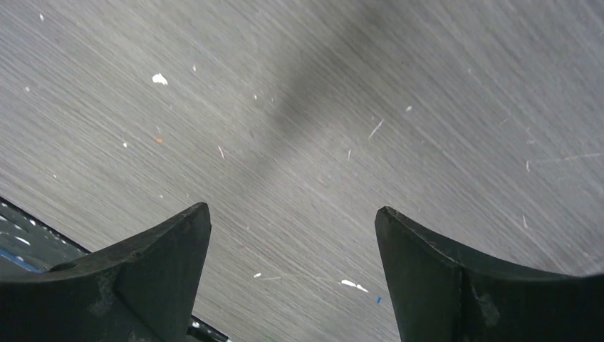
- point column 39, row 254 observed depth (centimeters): 30.3
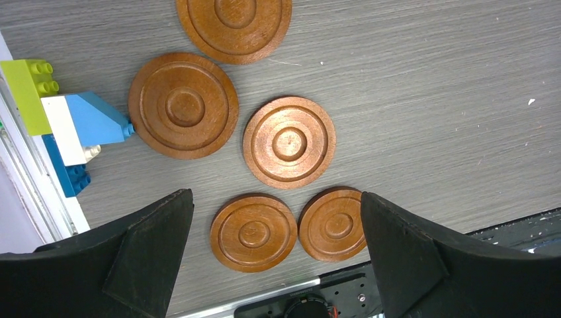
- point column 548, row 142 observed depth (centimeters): 41.8
